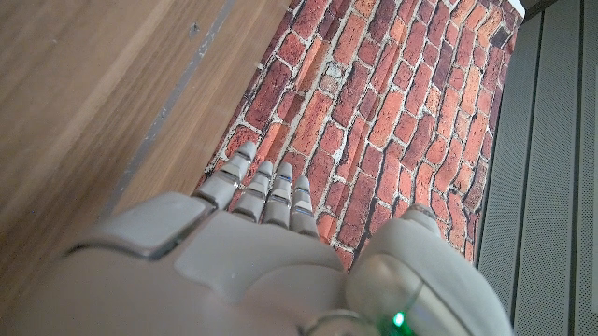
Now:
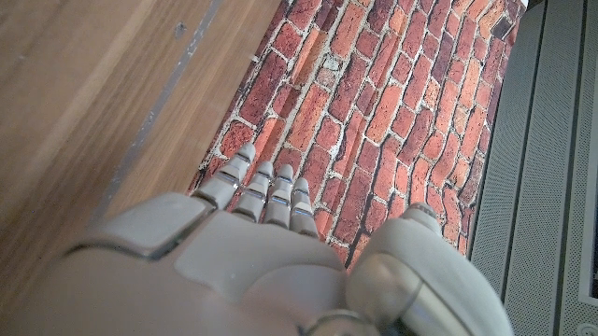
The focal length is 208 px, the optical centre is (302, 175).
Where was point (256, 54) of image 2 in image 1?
[261, 62]
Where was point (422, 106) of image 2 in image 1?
[424, 112]
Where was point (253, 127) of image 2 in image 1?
[258, 131]
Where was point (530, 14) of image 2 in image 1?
[527, 24]
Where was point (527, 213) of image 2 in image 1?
[534, 217]
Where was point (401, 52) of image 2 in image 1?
[402, 60]
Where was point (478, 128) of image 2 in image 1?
[481, 133]
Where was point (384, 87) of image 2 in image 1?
[386, 93]
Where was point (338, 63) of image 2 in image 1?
[341, 70]
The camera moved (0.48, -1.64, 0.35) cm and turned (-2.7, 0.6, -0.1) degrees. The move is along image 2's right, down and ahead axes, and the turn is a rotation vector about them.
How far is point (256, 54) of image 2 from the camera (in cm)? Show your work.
Same point in image 1: (261, 62)
Lens distortion: small, but non-square pixels can throw off triangulation
Estimated depth: about 52.9 cm
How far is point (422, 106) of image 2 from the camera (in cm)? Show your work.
Same point in image 1: (424, 112)
Lens distortion: small
Without the rotation = (424, 112) rotated by (2.7, -0.6, 0.1) degrees = (423, 102)
Shift in y = 102 - 106 = -4 px, too small to triangulate
Estimated depth: about 67.1 cm
